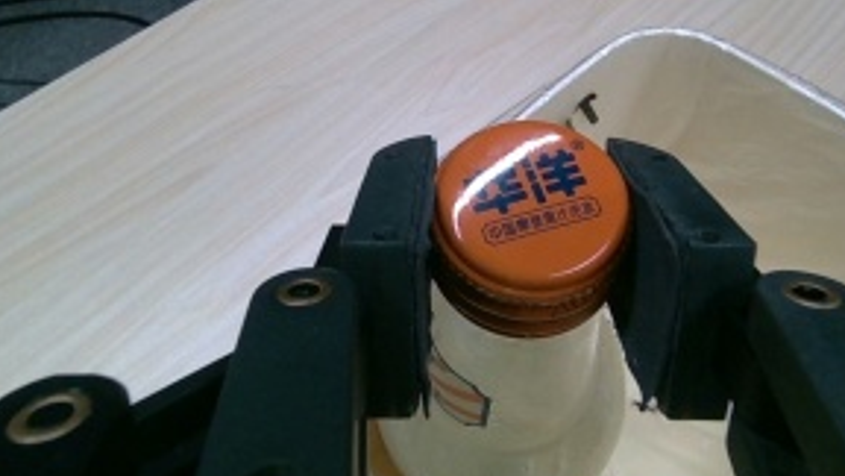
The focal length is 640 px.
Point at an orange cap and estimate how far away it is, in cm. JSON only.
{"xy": [532, 207], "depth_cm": 9.0}
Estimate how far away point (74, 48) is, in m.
1.223
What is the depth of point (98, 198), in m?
0.330
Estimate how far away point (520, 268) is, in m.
0.083
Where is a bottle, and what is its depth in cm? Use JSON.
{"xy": [514, 254], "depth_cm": 8.5}
